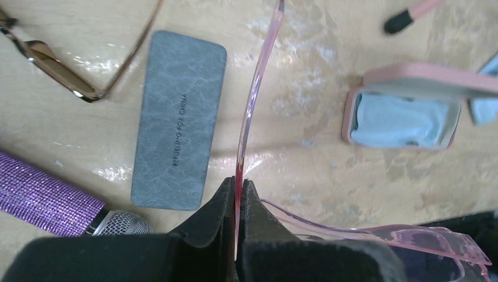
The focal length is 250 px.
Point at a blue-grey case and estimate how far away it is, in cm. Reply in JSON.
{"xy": [187, 60], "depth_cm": 21.7}
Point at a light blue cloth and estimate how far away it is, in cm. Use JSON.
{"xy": [400, 121], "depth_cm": 31.8}
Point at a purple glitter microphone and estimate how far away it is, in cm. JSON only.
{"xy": [39, 199], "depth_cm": 21.0}
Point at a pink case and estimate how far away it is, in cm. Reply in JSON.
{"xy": [414, 80], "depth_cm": 22.8}
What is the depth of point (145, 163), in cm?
22.6
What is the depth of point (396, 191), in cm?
34.5
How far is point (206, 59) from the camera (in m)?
0.221
